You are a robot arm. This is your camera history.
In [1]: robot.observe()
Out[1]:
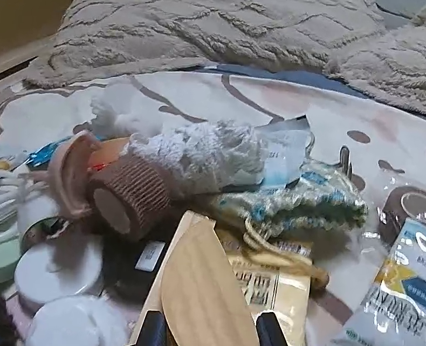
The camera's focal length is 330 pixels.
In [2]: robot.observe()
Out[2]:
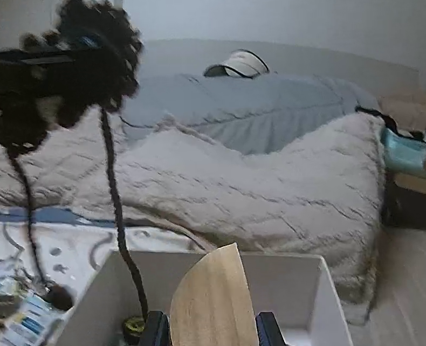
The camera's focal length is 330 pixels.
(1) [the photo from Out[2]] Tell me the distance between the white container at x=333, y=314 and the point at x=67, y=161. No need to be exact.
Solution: Roughly 75 cm.
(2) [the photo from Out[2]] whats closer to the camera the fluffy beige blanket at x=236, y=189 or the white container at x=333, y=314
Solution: That's the white container.
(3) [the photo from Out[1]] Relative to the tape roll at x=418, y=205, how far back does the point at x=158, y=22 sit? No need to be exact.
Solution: Something like 30 cm.
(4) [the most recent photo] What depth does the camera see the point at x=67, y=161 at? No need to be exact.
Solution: The depth is 83 cm.
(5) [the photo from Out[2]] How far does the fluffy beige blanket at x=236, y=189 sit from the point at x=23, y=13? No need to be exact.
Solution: About 135 cm apart.
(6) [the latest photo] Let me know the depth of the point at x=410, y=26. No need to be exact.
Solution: The camera is 111 cm from the point at x=410, y=26.
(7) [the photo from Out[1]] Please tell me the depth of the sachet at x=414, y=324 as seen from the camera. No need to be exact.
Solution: Somewhere near 12 cm.
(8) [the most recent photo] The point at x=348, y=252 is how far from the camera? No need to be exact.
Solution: About 45 cm.
